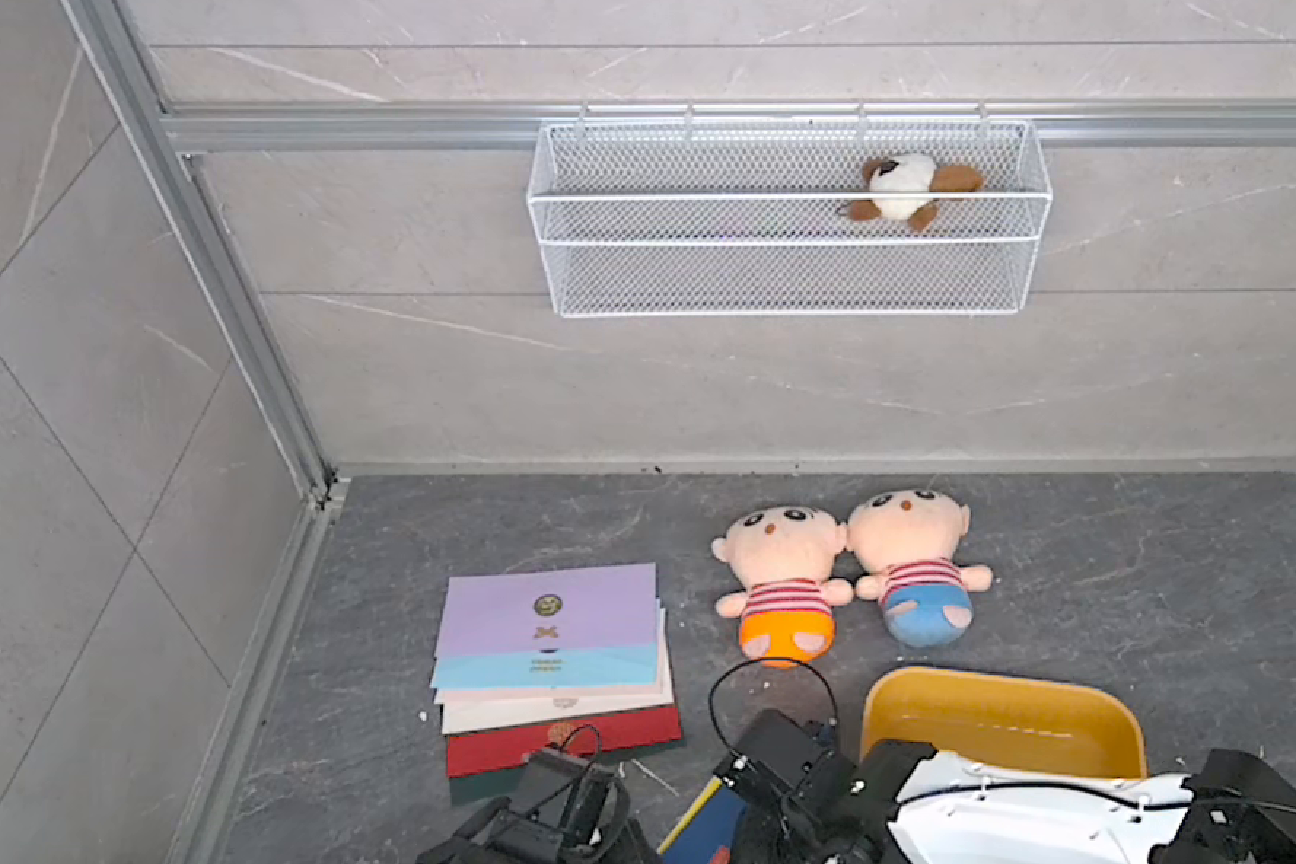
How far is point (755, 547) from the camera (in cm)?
106.2
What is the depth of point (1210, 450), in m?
1.258
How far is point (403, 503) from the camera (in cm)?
121.2
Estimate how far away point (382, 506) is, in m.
1.203
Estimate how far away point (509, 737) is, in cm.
100.5
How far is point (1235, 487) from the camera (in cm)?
121.8
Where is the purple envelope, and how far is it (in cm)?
(573, 603), 110.4 cm
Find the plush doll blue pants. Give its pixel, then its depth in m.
(908, 541), 1.067 m
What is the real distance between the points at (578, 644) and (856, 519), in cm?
31.0
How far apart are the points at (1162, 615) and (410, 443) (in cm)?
86.4
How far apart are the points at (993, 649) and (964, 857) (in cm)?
48.0
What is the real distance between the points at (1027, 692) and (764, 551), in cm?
28.6
